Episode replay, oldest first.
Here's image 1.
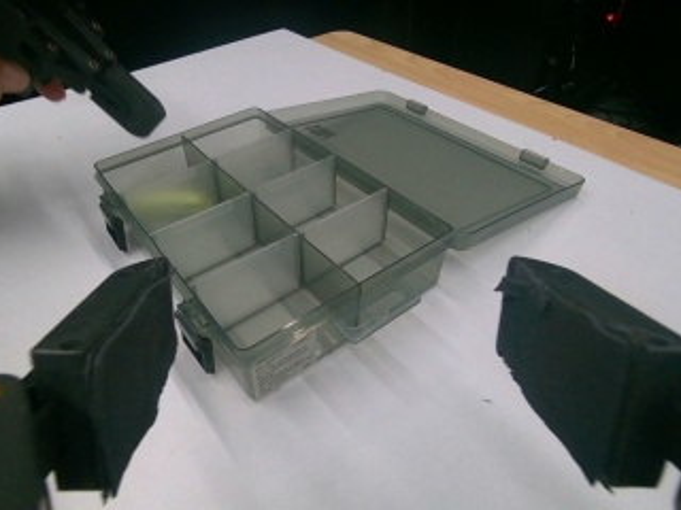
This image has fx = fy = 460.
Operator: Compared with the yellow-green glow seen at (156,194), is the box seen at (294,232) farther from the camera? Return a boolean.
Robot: false
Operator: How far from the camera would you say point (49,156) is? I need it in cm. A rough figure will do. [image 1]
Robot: Close to 38 centimetres.
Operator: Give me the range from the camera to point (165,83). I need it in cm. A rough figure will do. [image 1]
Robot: Maybe 49 centimetres.
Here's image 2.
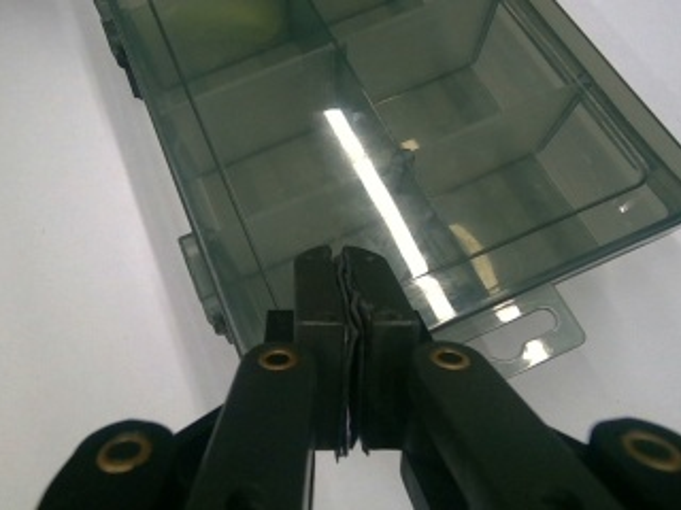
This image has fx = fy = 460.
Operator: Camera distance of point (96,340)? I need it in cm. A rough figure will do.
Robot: Around 16 centimetres.
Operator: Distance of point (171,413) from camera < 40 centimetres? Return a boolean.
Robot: true
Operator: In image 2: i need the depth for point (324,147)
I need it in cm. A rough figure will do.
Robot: Approximately 19 centimetres.
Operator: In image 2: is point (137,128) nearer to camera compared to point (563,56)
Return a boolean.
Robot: false
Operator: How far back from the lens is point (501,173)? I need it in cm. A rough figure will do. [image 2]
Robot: I'd estimate 18 centimetres.
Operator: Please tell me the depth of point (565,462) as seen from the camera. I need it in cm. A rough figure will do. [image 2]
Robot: Around 5 centimetres.
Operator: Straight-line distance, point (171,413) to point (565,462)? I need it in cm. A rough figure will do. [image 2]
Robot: I get 13 centimetres.
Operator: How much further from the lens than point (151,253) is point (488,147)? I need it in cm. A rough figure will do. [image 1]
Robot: 14 centimetres farther.
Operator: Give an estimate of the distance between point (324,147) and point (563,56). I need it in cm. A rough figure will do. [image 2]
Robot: My estimate is 9 centimetres.
